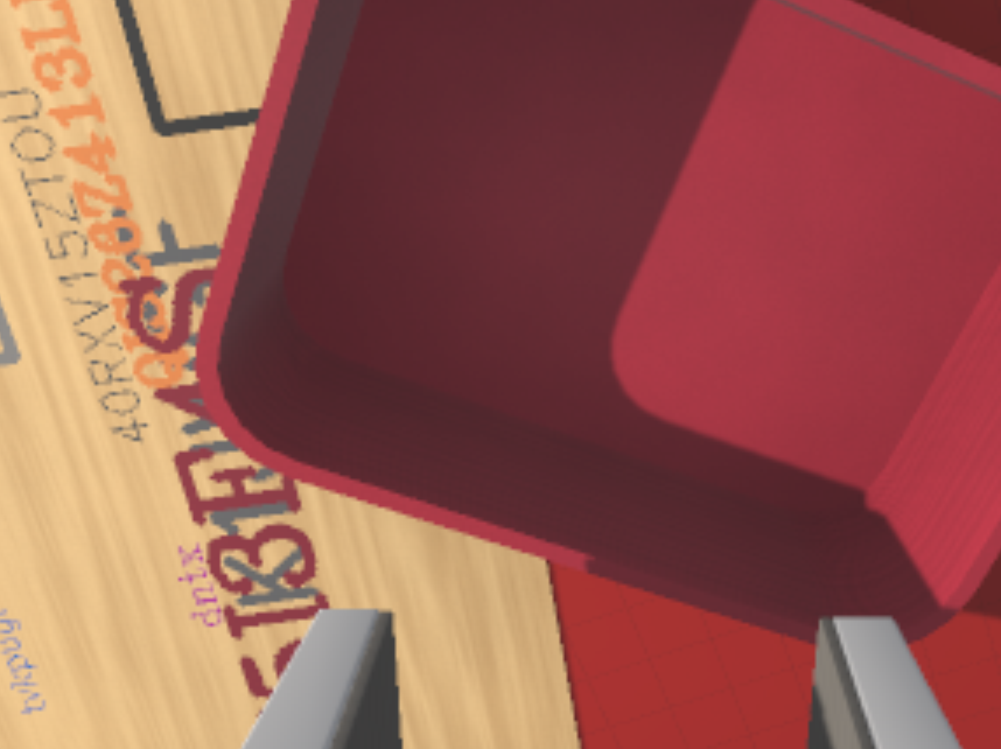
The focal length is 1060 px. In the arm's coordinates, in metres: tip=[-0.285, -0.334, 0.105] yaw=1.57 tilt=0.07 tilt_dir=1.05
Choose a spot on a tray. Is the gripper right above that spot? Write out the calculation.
Tray: pixel (663, 253)
Spot straight below the gripper: (596, 574)
Gap right in the picture ~ 0.012 m
Gap up in the picture ~ 0.036 m
Picture right, in the arm's axes = (cos(yaw), sin(yaw)) = (cos(1.57), sin(1.57)) = (0.001, 1.000)
Picture up, in the arm's axes = (-sin(yaw), cos(yaw)) = (-1.000, 0.001)
Move = gap right * picture right + gap up * picture up = 0.012 * (0.001, 1.000) + 0.036 * (-1.000, 0.001) = (-0.036, 0.012) m
New position = tip + move = (-0.285, -0.334) + (-0.036, 0.012) = (-0.321, -0.322) m
Distance to move = sqrt((-0.036)**2 + 0.012**2) = 0.038 m
Lined up (within 0.02 m)? 0.038 >= 0.02, so no
